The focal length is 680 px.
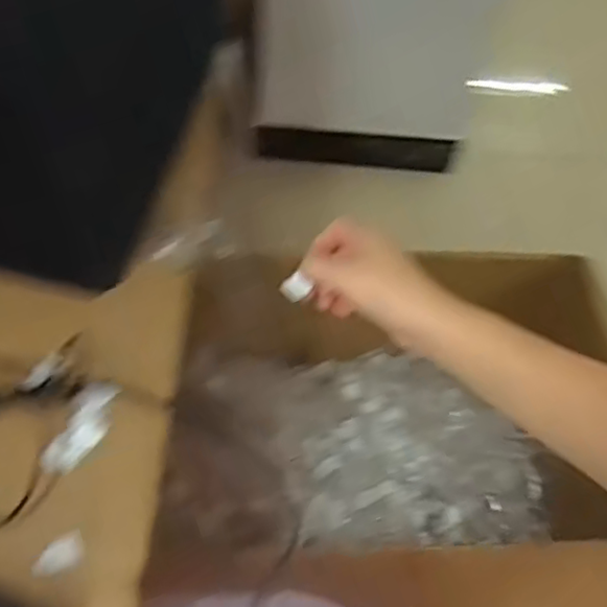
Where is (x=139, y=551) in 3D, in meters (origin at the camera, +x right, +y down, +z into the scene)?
(-0.113, 0.170, 0.450)

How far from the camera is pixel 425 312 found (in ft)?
1.555

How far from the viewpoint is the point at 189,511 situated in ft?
3.203

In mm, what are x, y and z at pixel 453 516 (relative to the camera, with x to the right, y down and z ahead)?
(211, 300, 953)

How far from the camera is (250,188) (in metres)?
1.782

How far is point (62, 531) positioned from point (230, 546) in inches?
24.15

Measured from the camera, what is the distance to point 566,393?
0.444m

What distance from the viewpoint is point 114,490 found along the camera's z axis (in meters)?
0.467

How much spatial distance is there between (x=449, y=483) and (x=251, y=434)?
11.89 inches

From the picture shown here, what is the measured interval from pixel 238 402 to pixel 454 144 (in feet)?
2.966

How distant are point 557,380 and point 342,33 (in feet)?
4.126

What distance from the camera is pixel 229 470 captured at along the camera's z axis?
1.041 m

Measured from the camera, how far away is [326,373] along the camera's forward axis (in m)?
1.163

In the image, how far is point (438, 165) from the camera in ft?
5.395

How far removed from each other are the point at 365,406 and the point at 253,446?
19.9 centimetres

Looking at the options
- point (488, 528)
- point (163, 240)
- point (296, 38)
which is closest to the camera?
point (163, 240)

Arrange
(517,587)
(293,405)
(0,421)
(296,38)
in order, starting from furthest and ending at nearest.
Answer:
(296,38)
(293,405)
(517,587)
(0,421)

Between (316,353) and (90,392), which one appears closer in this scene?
(90,392)

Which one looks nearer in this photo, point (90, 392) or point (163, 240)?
point (90, 392)

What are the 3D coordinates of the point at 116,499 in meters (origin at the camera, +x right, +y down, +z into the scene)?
(-0.132, 0.139, 0.463)

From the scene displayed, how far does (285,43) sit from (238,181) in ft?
1.174

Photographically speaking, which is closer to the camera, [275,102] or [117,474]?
[117,474]

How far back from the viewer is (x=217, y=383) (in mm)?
1035
